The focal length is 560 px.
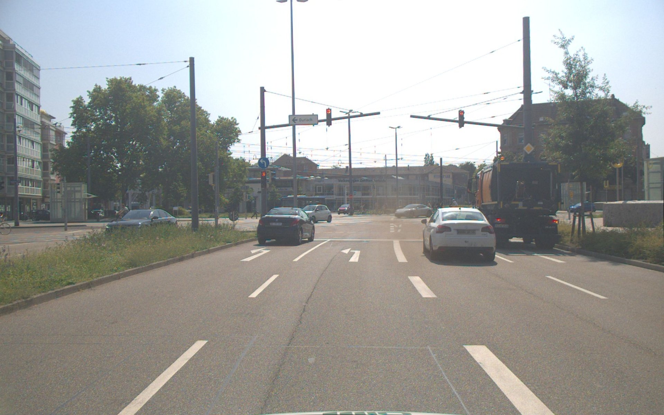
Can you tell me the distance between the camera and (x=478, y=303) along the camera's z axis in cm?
893

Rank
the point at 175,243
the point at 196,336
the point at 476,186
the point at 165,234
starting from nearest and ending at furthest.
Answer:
the point at 196,336, the point at 175,243, the point at 165,234, the point at 476,186

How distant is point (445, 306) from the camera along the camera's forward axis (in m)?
8.51

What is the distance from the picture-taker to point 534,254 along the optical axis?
58.0ft

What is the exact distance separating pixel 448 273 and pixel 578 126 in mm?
10798

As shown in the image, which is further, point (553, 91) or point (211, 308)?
point (553, 91)

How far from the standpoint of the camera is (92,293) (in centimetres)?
948

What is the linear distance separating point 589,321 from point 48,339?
6.85 meters

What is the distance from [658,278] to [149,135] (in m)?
75.3

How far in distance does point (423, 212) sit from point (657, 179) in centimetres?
2503

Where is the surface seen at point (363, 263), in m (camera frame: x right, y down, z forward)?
(0.71, 1.50, 14.93)

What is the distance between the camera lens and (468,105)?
29327 millimetres

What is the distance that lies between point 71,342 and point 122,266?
251 inches

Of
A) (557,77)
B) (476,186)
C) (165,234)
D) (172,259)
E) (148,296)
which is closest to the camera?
(148,296)

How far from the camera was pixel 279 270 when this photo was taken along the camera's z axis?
12.9 metres

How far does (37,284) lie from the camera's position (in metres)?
8.68

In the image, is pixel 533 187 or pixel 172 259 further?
pixel 533 187

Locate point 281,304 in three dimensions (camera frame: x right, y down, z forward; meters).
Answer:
(-0.87, 1.48, 8.65)

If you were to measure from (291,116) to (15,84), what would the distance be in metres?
63.9

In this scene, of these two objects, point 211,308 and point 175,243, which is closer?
point 211,308

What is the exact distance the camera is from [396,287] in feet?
34.7

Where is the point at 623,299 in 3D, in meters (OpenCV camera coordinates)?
(4.78, 1.52, 9.33)

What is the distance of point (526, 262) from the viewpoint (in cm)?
1512
